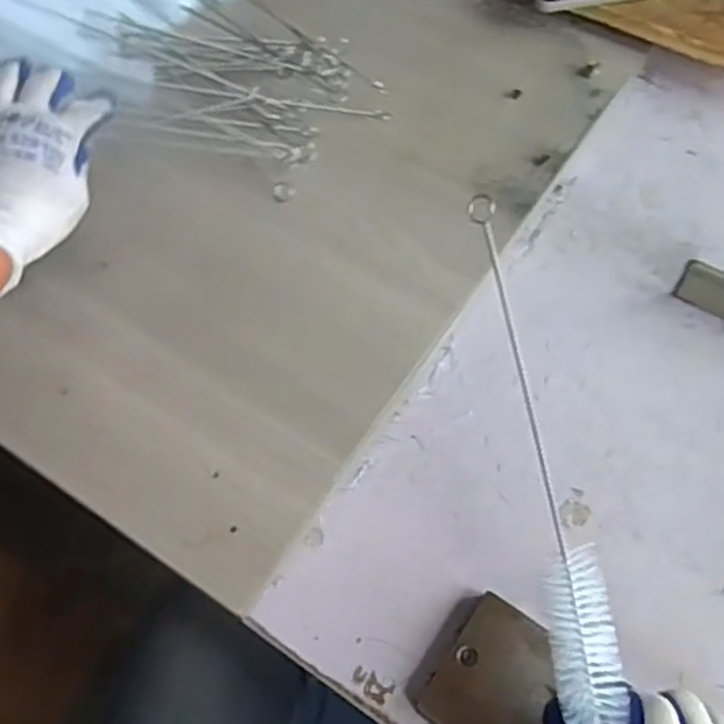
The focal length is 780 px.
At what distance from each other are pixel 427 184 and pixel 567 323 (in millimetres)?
152

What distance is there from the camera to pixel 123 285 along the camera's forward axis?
580 mm

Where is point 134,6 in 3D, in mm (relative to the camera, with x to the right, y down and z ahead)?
(-192, -299, 664)

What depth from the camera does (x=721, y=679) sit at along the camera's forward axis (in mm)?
444

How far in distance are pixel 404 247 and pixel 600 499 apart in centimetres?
22.8

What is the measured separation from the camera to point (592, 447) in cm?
51.5

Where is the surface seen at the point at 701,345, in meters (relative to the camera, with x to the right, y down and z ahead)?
(0.240, -0.011, 0.546)

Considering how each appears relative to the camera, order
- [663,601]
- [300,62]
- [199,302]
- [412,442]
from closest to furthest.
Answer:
[663,601], [412,442], [199,302], [300,62]

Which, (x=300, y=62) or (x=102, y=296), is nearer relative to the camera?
(x=102, y=296)

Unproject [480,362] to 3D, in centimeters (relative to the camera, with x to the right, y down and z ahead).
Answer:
(8.2, 0.0, 53.9)

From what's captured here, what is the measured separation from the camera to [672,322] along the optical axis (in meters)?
0.557

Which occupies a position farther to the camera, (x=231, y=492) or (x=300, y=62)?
(x=300, y=62)

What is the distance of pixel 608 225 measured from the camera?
59.9 centimetres

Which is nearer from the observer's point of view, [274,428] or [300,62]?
[274,428]

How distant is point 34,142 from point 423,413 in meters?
0.315

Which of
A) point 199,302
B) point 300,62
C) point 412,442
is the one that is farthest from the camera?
point 300,62

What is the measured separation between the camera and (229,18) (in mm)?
689

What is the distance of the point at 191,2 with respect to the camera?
2.256 ft

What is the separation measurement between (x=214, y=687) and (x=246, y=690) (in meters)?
0.021

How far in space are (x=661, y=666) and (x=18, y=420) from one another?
0.429 meters

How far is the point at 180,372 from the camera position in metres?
0.546

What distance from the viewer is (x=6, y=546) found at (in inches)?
31.94

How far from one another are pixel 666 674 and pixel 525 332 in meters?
0.238
